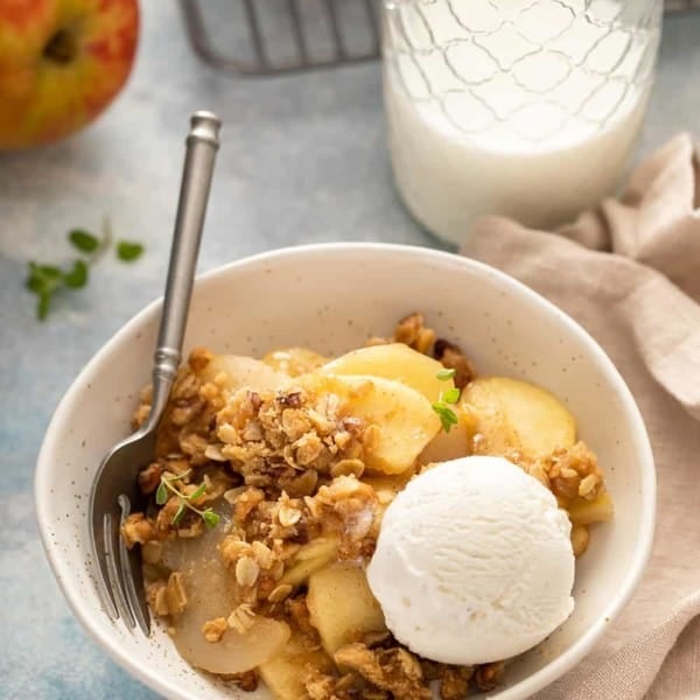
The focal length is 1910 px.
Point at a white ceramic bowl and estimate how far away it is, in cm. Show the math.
Position in the image: (343, 323)
Edges: (49, 431), (637, 412)
Apparent span = sqrt((637 - 49)^2 + (431 - 412)^2) = 588 px
True span: about 16.5 cm
Depth = focal length * true span / apparent span = 1910 * 16.5 / 588 = 53.6 cm
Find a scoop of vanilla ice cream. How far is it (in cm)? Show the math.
Position in the image: (473, 561)
Edges: (421, 655), (524, 473)
Apparent span = sqrt((524 - 421)^2 + (655 - 473)^2) = 209 px
True span: about 5.2 cm
Depth = focal length * true span / apparent span = 1910 * 5.2 / 209 = 47.5 cm
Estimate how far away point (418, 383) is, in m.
0.520
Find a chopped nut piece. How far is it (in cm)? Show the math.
Position in the image: (455, 362)
Edges: (438, 341), (469, 382)
Apparent span = sqrt((469 - 438)^2 + (382 - 341)^2) = 51 px
True span: about 1.5 cm
Depth = focal length * true span / apparent span = 1910 * 1.5 / 51 = 56.2 cm
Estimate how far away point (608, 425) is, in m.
0.526
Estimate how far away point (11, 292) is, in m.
0.631
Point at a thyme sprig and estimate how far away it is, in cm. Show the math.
Position in the image: (447, 401)
Edges: (446, 369), (447, 432)
Apparent span = sqrt((447 - 446)^2 + (432 - 369)^2) = 63 px
True span: about 1.7 cm
Depth = focal length * true span / apparent span = 1910 * 1.7 / 63 = 51.5 cm
